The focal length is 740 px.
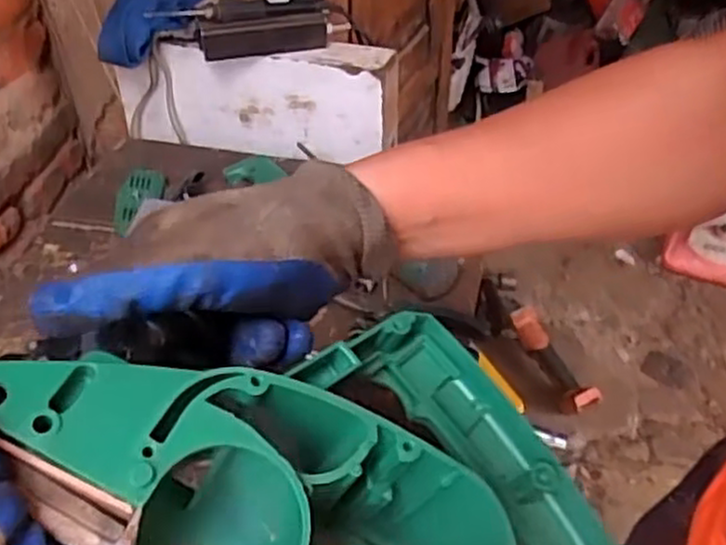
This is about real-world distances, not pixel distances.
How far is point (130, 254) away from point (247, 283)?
0.157 ft

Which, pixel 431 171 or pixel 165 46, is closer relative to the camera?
pixel 431 171

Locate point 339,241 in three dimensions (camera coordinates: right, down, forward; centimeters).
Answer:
(-1.0, -1.5, 31.2)

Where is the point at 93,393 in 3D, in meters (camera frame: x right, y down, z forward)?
(-0.095, 0.041, 0.264)

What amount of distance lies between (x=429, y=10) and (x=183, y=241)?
4.698 ft

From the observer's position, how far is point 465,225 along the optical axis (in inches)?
13.35

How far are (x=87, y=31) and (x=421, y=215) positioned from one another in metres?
0.877

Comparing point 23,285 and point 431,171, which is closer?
point 431,171

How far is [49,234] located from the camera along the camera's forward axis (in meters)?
0.802

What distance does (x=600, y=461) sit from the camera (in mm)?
1493

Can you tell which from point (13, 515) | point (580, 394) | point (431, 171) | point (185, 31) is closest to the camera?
point (13, 515)

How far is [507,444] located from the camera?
0.361 meters

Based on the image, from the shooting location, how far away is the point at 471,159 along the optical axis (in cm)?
33.1

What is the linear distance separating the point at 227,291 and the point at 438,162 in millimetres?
111

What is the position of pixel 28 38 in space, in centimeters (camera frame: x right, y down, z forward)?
(-47.2, -33.3, 99.2)

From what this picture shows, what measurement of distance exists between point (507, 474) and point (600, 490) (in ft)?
4.007

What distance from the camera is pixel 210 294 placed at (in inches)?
11.23

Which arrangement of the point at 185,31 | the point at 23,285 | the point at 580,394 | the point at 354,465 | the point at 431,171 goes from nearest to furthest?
the point at 354,465, the point at 431,171, the point at 23,285, the point at 185,31, the point at 580,394

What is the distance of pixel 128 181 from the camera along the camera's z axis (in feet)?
2.671

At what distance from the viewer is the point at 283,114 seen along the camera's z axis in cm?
87.4

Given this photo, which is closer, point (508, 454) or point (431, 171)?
point (431, 171)

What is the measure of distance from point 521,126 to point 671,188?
83mm

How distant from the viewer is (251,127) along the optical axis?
90.0cm
